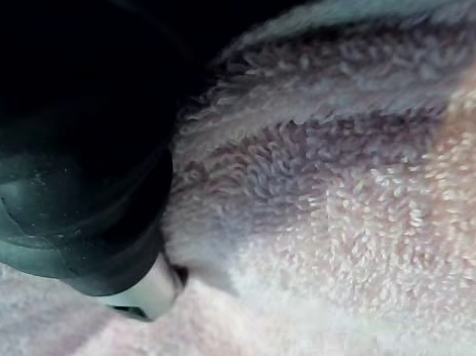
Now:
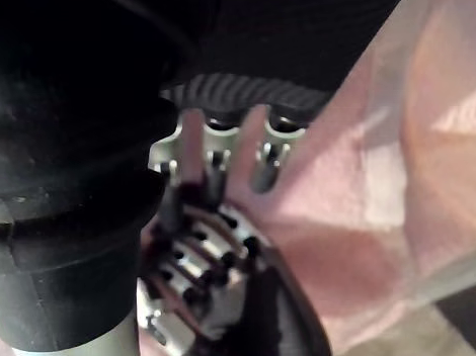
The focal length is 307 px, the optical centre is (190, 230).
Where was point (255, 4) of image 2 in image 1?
moved
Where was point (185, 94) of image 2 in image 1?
on the gripper
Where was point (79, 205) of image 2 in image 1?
on the gripper
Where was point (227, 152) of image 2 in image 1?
moved
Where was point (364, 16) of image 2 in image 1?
on the gripper
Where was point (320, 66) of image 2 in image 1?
on the gripper
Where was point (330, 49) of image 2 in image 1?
on the gripper
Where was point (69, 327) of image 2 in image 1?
on the gripper
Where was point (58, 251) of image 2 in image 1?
on the gripper
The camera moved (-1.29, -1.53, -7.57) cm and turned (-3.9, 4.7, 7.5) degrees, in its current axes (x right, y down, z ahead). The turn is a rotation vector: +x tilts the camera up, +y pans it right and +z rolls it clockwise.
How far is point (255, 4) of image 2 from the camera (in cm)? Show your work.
Match in image 1: it moved, so can't triangulate
Estimated depth ≈ 5.6 cm
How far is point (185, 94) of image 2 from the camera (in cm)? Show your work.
Match in image 1: it moves with the camera, so can't triangulate
Estimated depth ≈ 7.8 cm
